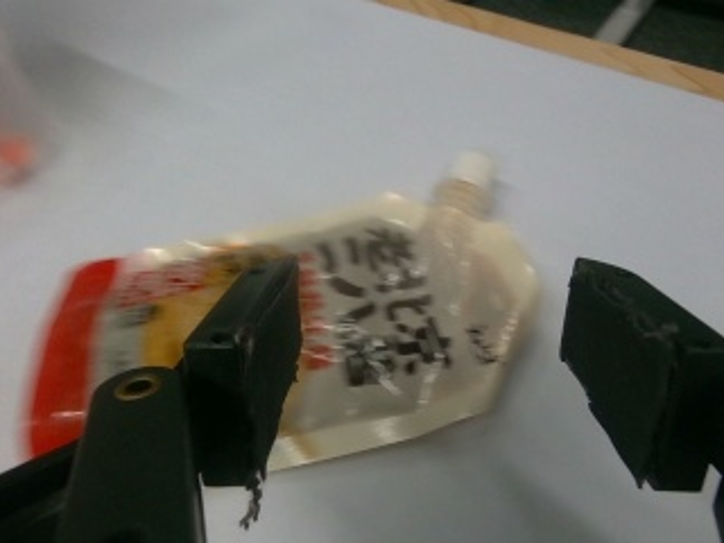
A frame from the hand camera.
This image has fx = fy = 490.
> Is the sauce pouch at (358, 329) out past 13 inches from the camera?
Nope
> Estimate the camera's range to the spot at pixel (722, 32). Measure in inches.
50.2 inches
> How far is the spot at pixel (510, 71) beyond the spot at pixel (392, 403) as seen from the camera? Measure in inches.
4.0 inches
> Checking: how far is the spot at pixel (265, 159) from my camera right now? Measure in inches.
8.8 inches
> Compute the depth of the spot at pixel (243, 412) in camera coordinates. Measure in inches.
2.9 inches
